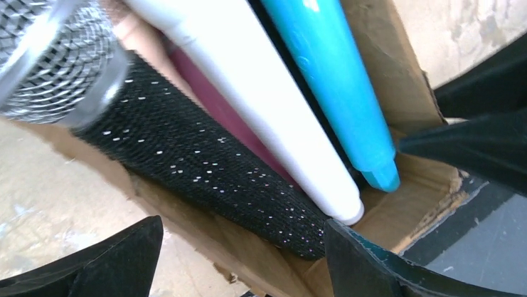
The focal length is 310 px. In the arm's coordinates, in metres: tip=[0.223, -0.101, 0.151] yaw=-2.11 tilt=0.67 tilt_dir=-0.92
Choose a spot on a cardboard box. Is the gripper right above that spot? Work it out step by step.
Cardboard box: pixel (403, 213)
Going straight down, the gripper lands at: (235, 211)
Error right in the picture ≈ 0.124 m
Error up in the picture ≈ -0.018 m
Picture right, in the arm's axes = (cos(yaw), sin(yaw)) = (cos(-2.11), sin(-2.11)) = (-0.513, -0.858)
Picture up, in the arm's axes = (-sin(yaw), cos(yaw)) = (0.858, -0.513)
Move = error right × picture right + error up × picture up = 0.124 × (-0.513, -0.858) + (-0.018) × (0.858, -0.513) = (-0.079, -0.097) m
Goal = tip + move = (0.223, -0.101) + (-0.079, -0.097) = (0.144, -0.198) m
Distance to move = √((-0.079)² + (-0.097)²) = 0.125 m
Lined up (within 0.02 m)? 0.125 ≥ 0.02, so no
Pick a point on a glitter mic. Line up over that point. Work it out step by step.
Glitter mic: pixel (45, 70)
Going straight down, the gripper lands at: (235, 211)
Error right in the picture ≈ -0.065 m
Error up in the picture ≈ 0.066 m
Picture right, in the arm's axes = (cos(yaw), sin(yaw)) = (cos(-2.11), sin(-2.11)) = (-0.513, -0.858)
Picture up, in the arm's axes = (-sin(yaw), cos(yaw)) = (0.858, -0.513)
Move = error right × picture right + error up × picture up = -0.065 × (-0.513, -0.858) + 0.066 × (0.858, -0.513) = (0.090, 0.022) m
Goal = tip + move = (0.223, -0.101) + (0.090, 0.022) = (0.313, -0.079) m
Distance to move = √(0.090² + 0.022²) = 0.093 m
Already lined up (within 0.02 m)? 0.093 ≥ 0.02, so no
